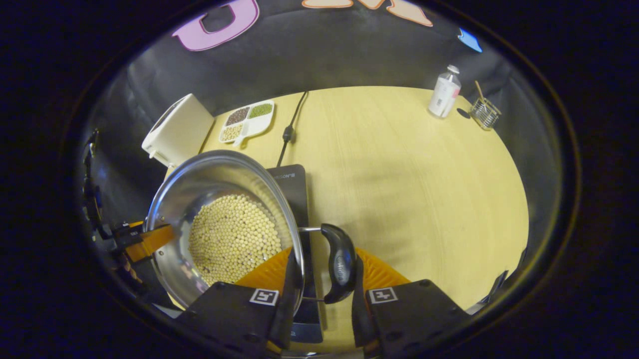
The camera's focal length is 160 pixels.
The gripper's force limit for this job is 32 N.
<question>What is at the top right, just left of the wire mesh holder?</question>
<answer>A clear bottle with a whitish label</answer>
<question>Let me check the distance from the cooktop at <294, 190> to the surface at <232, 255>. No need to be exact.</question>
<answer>14 centimeters</answer>
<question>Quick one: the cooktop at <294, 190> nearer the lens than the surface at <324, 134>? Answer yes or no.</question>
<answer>Yes</answer>
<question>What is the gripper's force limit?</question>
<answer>32 N</answer>
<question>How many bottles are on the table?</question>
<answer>There is one bottle.</answer>
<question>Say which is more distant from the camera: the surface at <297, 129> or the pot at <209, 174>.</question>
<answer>The surface at <297, 129></answer>
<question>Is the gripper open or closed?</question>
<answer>The gripper is open, with its fingers on either side of the handle.</answer>
